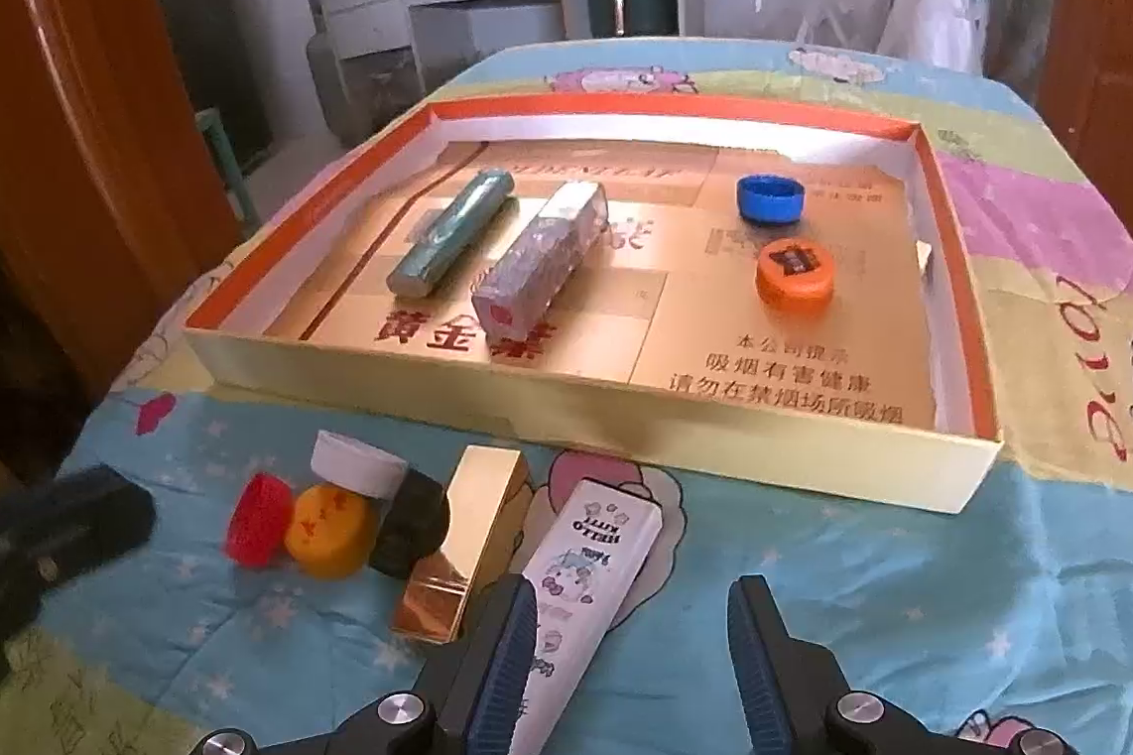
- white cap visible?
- yes
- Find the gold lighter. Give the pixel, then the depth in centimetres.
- x=463, y=541, 15.4 centimetres
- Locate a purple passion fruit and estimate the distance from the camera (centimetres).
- purple passion fruit not visible
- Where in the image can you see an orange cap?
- x=794, y=274
